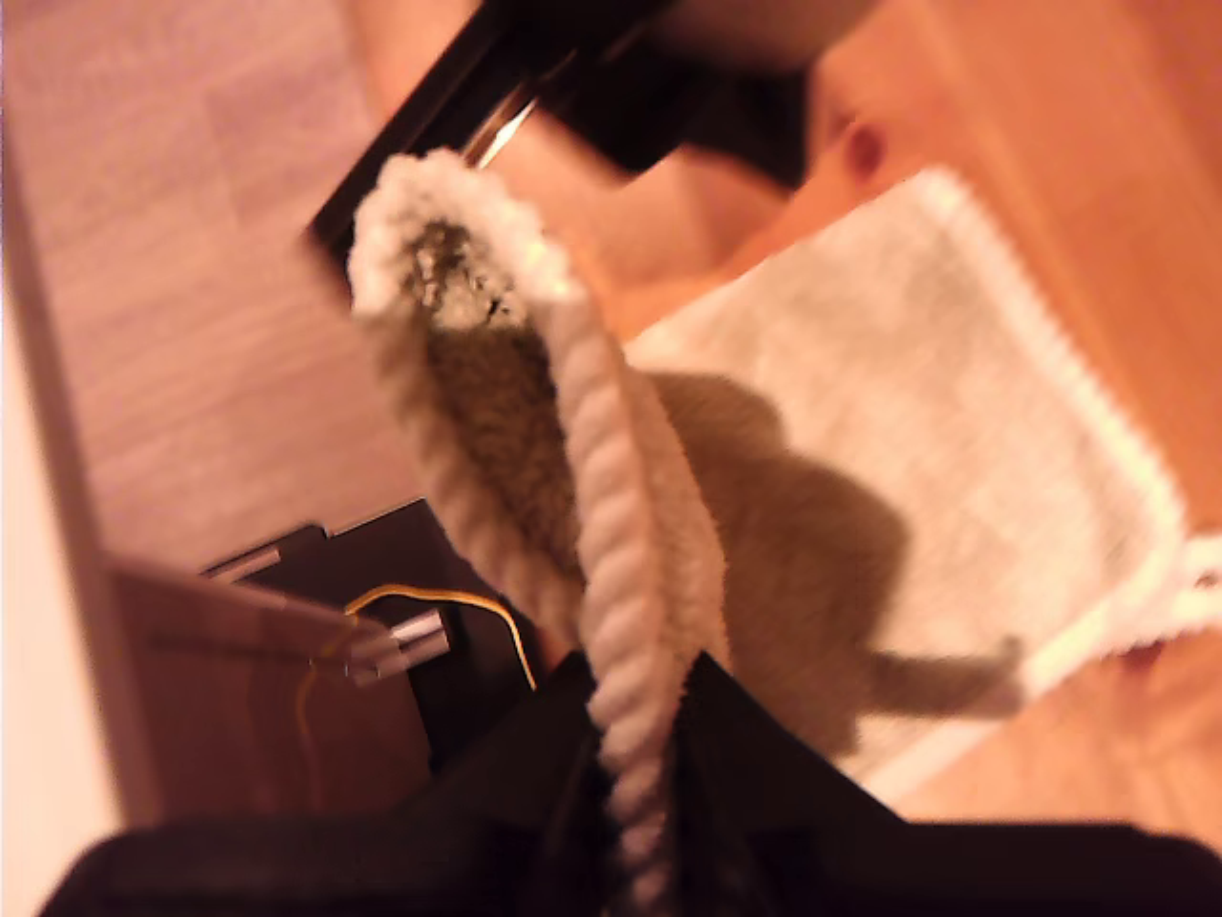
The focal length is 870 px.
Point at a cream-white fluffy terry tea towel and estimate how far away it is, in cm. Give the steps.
Location: (948, 516)
Edges: (777, 256), (1029, 700)
Apparent size = √((1029 - 777)² + (700 - 256)²) = 511 px
Real size ≈ 13.9 cm
Depth = focal length · real size / apparent size = 870 · 13.9 / 511 = 23.7 cm
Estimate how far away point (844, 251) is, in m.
0.255
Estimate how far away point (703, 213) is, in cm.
27.3
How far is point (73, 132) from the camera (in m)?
1.328
